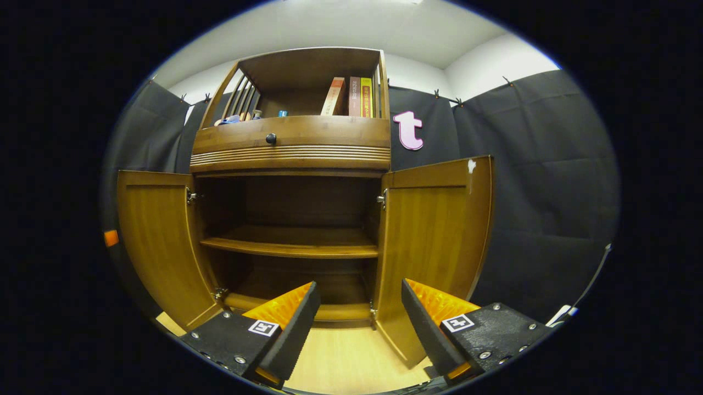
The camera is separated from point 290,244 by 509mm.
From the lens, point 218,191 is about 529mm away.
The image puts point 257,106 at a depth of 714mm.
